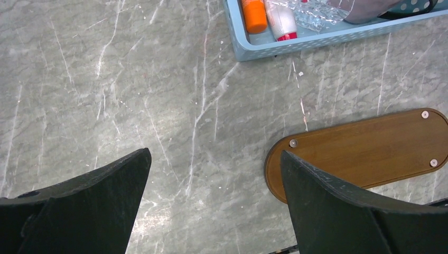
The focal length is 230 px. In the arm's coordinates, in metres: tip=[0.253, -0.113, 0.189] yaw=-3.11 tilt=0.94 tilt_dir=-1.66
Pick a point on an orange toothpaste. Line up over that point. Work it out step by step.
Orange toothpaste: at (254, 12)
Where the gripper would land: (199, 145)
Error right in the image ≈ 0.070 m
Error up in the image ≈ 0.179 m
Image right, in the arm's axes = (cos(yaw), sin(yaw)) = (cos(-3.11), sin(-3.11)) = (-1.000, -0.032)
Image up, in the arm's axes = (-sin(yaw), cos(yaw)) = (0.032, -1.000)
Move = error right × image right + error up × image up = 0.070 × (-1.000, -0.032) + 0.179 × (0.032, -1.000) = (-0.064, -0.181) m
Target = tip + move = (0.253, -0.113) + (-0.064, -0.181) = (0.189, -0.294) m
Distance to move = √((-0.064)² + (-0.181)²) = 0.192 m
Lined up already (within 0.02 m)? 0.192 ≥ 0.02, so no
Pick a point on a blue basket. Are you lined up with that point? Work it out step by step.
Blue basket: at (254, 46)
Where the gripper would land: (199, 145)
Error right in the image ≈ 0.055 m
Error up in the image ≈ 0.112 m
Image right, in the arm's axes = (cos(yaw), sin(yaw)) = (cos(-3.11), sin(-3.11)) = (-1.000, -0.032)
Image up, in the arm's axes = (-sin(yaw), cos(yaw)) = (0.032, -1.000)
Move = error right × image right + error up × image up = 0.055 × (-1.000, -0.032) + 0.112 × (0.032, -1.000) = (-0.051, -0.114) m
Target = tip + move = (0.253, -0.113) + (-0.051, -0.114) = (0.202, -0.227) m
Distance to move = √((-0.051)² + (-0.114)²) = 0.125 m
Lined up (within 0.02 m)? 0.125 ≥ 0.02, so no
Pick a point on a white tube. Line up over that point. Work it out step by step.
White tube: at (280, 14)
Where the gripper would land: (199, 145)
Error right in the image ≈ 0.107 m
Error up in the image ≈ 0.180 m
Image right, in the arm's axes = (cos(yaw), sin(yaw)) = (cos(-3.11), sin(-3.11)) = (-1.000, -0.032)
Image up, in the arm's axes = (-sin(yaw), cos(yaw)) = (0.032, -1.000)
Move = error right × image right + error up × image up = 0.107 × (-1.000, -0.032) + 0.180 × (0.032, -1.000) = (-0.101, -0.183) m
Target = tip + move = (0.253, -0.113) + (-0.101, -0.183) = (0.152, -0.296) m
Distance to move = √((-0.101)² + (-0.183)²) = 0.209 m
Lined up already (within 0.02 m)? 0.209 ≥ 0.02, so no
